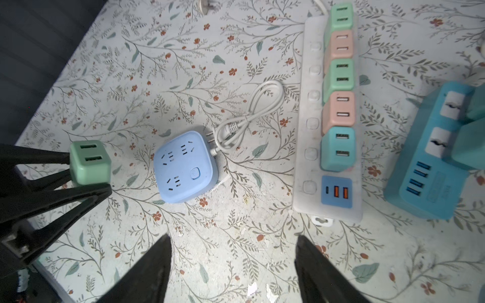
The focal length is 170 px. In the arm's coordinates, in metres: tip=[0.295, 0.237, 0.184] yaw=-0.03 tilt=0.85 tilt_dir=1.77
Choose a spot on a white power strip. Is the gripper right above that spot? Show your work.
White power strip: pixel (309, 157)
Spot straight below the gripper: (261, 225)
Offset right in the picture: about 0.074 m
Offset up in the picture: about 0.080 m
Picture right, in the arm's axes = (cos(yaw), sin(yaw)) = (cos(-0.03), sin(-0.03)) = (1.000, -0.030)
Picture up, in the arm's axes = (-sin(yaw), cos(yaw)) = (0.030, 1.000)
Move = offset right * picture right + offset up * picture up = 0.074 * (1.000, -0.030) + 0.080 * (0.030, 1.000) = (0.076, 0.078) m
Goal = tip + move = (0.295, 0.237) + (0.076, 0.078) = (0.371, 0.315) m
Distance to move = sqrt(0.076^2 + 0.078^2) = 0.109 m
Lined up (within 0.02 m)? 0.109 >= 0.02, so no
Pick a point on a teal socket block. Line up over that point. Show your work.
Teal socket block: pixel (424, 183)
Spot straight below the gripper: (261, 225)
Offset right in the picture: about 0.190 m
Offset up in the picture: about 0.044 m
Picture right, in the arm's axes = (cos(yaw), sin(yaw)) = (cos(-0.03), sin(-0.03)) = (1.000, -0.030)
Picture up, in the arm's axes = (-sin(yaw), cos(yaw)) = (0.030, 1.000)
Move = offset right * picture right + offset up * picture up = 0.190 * (1.000, -0.030) + 0.044 * (0.030, 1.000) = (0.191, 0.038) m
Goal = tip + move = (0.295, 0.237) + (0.191, 0.038) = (0.486, 0.275) m
Distance to move = sqrt(0.191^2 + 0.038^2) = 0.195 m
Lined up before the move (within 0.02 m)? 0.195 >= 0.02, so no
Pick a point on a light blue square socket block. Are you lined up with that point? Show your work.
Light blue square socket block: pixel (185, 166)
Spot straight below the gripper: (261, 225)
Offset right in the picture: about -0.114 m
Offset up in the picture: about 0.084 m
Picture right, in the arm's axes = (cos(yaw), sin(yaw)) = (cos(-0.03), sin(-0.03)) = (1.000, -0.030)
Picture up, in the arm's axes = (-sin(yaw), cos(yaw)) = (0.030, 1.000)
Move = offset right * picture right + offset up * picture up = -0.114 * (1.000, -0.030) + 0.084 * (0.030, 1.000) = (-0.111, 0.087) m
Goal = tip + move = (0.295, 0.237) + (-0.111, 0.087) = (0.184, 0.324) m
Distance to move = sqrt((-0.111)^2 + 0.087^2) = 0.141 m
Lined up (within 0.02 m)? 0.141 >= 0.02, so no
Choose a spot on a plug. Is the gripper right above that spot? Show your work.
Plug: pixel (91, 162)
Spot straight below the gripper: (261, 225)
Offset right in the picture: about -0.137 m
Offset up in the picture: about 0.057 m
Picture right, in the arm's axes = (cos(yaw), sin(yaw)) = (cos(-0.03), sin(-0.03)) = (1.000, -0.030)
Picture up, in the arm's axes = (-sin(yaw), cos(yaw)) = (0.030, 1.000)
Move = offset right * picture right + offset up * picture up = -0.137 * (1.000, -0.030) + 0.057 * (0.030, 1.000) = (-0.135, 0.061) m
Goal = tip + move = (0.295, 0.237) + (-0.135, 0.061) = (0.160, 0.298) m
Distance to move = sqrt((-0.135)^2 + 0.061^2) = 0.148 m
Lined up (within 0.02 m)? 0.148 >= 0.02, so no
